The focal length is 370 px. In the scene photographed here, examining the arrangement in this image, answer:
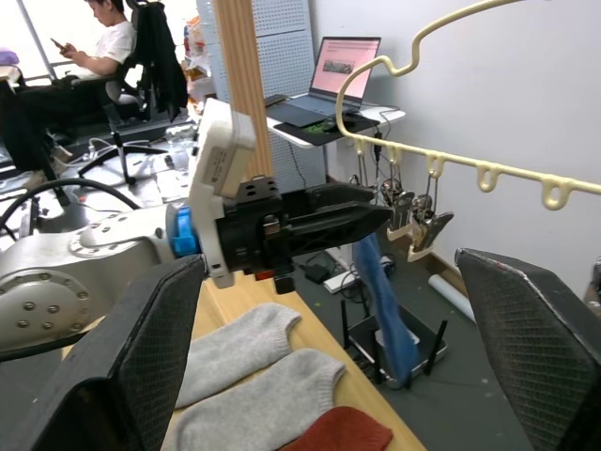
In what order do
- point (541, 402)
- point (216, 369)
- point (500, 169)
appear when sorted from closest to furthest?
1. point (541, 402)
2. point (500, 169)
3. point (216, 369)

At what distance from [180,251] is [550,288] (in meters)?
0.190

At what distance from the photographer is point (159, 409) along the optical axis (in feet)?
0.237

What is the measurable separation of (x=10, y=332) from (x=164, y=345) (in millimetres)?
182

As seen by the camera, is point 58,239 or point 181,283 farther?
point 58,239

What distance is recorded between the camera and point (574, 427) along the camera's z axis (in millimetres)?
63

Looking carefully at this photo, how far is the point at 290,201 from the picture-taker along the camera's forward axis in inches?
9.45

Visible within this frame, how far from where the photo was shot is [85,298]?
0.208m

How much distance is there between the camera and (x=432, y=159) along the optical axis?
0.211 m

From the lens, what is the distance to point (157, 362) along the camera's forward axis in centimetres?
7.2

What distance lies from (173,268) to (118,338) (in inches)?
1.04

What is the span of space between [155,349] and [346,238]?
0.555 ft

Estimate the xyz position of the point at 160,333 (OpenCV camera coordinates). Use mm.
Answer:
(-28, 23, 74)

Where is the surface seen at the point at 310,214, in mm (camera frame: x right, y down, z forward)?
(7, -5, 237)

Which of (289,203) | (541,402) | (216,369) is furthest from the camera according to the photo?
(216,369)

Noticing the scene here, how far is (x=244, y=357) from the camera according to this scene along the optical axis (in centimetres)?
38.1

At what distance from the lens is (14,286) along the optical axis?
19.3 cm

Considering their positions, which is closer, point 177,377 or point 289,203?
point 177,377

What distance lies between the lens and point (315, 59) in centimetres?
166.6

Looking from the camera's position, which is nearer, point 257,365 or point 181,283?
point 181,283

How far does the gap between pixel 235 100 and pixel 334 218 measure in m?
0.322

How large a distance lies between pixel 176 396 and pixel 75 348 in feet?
0.090

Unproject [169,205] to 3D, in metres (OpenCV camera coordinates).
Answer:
(-0.083, -0.011, 0.232)
